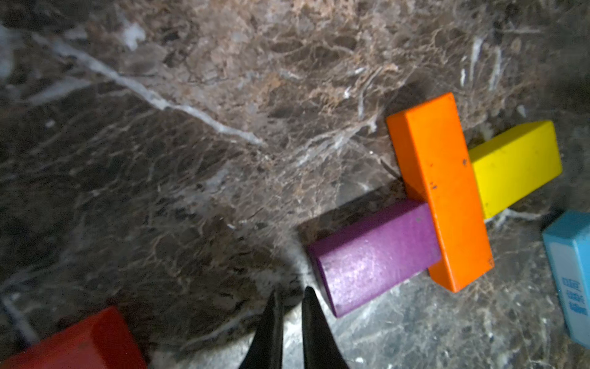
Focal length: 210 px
- L/R offset to the red block @ (80, 345): left by 0.068 metres
